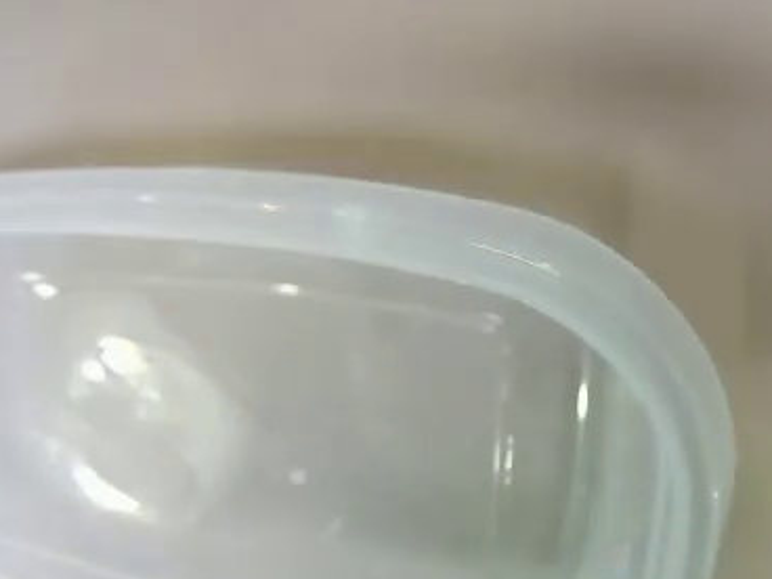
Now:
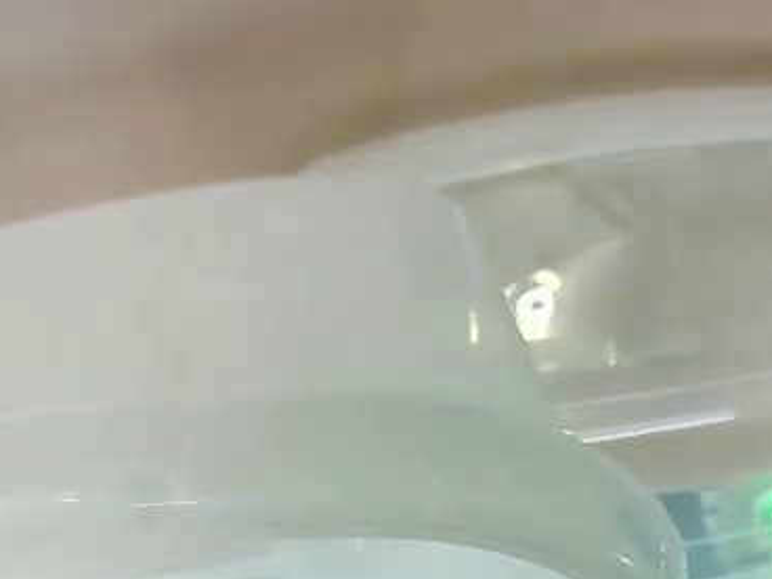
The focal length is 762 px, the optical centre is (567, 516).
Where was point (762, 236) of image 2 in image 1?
out of view
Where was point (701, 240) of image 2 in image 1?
out of view
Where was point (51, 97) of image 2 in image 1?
out of view
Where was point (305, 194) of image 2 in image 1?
out of view
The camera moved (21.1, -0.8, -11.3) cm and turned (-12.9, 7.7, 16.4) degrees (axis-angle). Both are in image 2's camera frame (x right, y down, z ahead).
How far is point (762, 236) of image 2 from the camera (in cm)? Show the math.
Same point in image 1: out of view, so can't triangulate
Depth ≈ 30.6 cm
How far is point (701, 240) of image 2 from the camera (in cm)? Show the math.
Same point in image 1: out of view, so can't triangulate
Depth ≈ 30.4 cm
